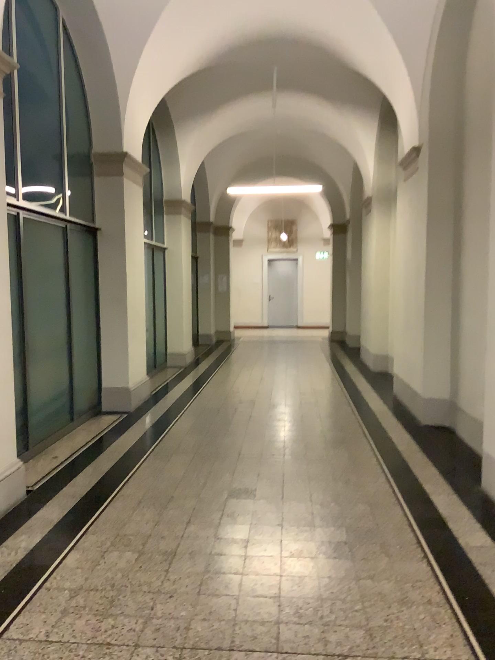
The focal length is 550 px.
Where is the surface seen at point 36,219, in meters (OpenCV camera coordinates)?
(-1.88, -0.93, 4.90)

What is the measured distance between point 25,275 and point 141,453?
1.84 meters

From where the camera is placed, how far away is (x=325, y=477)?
4.25m

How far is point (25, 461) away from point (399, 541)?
276 centimetres

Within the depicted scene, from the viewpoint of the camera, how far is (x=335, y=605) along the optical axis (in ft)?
8.49

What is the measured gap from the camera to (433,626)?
7.97 feet

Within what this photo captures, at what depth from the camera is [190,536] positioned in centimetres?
329

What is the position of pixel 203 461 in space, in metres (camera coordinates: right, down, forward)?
(-0.36, 1.18, 4.65)

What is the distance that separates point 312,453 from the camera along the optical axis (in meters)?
4.81

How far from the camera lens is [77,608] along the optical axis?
2.58 m

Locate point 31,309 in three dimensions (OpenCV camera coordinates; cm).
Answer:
(-187, -12, 476)

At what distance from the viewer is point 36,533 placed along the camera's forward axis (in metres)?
3.32

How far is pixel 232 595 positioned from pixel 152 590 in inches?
15.8

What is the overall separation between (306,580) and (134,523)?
122cm

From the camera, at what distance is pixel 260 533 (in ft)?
10.9

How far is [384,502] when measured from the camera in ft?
12.3

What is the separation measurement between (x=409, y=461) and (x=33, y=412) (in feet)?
10.6
